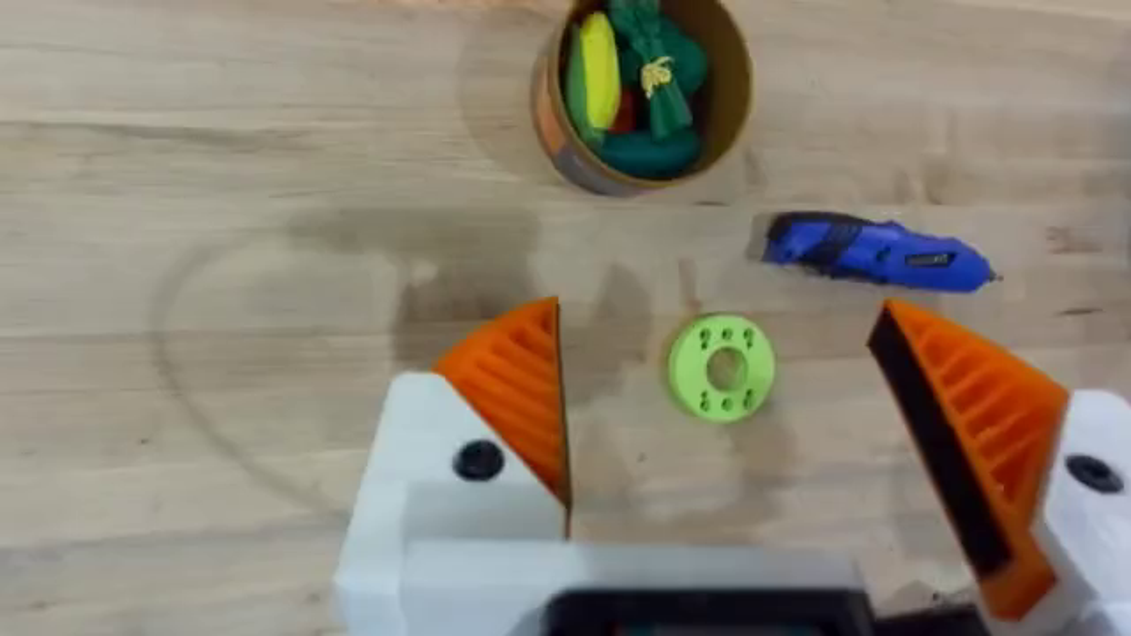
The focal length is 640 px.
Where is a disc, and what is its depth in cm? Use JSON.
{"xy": [723, 368], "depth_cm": 54.0}
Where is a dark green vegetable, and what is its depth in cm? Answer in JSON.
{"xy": [663, 92], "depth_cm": 42.3}
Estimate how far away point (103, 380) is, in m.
0.43
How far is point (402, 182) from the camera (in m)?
0.47
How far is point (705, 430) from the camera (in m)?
0.55
